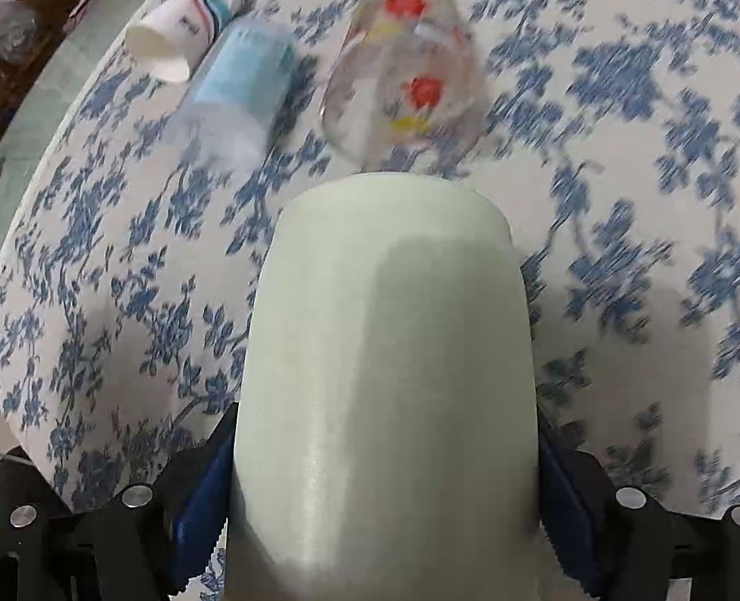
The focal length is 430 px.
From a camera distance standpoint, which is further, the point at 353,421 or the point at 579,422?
the point at 579,422

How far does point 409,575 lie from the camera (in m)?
0.066

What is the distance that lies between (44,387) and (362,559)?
312 millimetres

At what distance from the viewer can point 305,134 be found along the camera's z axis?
0.731ft

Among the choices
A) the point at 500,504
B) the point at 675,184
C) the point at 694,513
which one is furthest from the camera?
the point at 675,184

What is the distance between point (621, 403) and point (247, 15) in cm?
38.0

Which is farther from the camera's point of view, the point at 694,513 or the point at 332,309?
the point at 694,513

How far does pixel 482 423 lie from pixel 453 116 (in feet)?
0.533

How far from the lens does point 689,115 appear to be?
0.151 metres

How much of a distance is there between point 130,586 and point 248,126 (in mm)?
205

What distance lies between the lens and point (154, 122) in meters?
0.289

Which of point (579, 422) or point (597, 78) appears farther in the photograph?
point (597, 78)

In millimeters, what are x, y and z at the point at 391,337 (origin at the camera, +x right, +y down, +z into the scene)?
(4, 7, 81)

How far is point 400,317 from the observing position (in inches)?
3.23

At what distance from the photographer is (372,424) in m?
0.077

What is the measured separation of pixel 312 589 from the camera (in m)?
0.067

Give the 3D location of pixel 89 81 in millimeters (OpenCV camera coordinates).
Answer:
(-349, -269, 393)

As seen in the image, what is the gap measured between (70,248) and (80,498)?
193 mm

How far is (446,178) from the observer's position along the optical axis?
186 mm

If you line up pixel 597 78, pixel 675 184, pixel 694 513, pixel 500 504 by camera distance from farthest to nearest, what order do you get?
pixel 597 78, pixel 675 184, pixel 694 513, pixel 500 504

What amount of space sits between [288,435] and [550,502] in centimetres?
5.9

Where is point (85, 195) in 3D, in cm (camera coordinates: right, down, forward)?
(-24.3, -8.9, 29.8)

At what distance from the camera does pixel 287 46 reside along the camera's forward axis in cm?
20.8
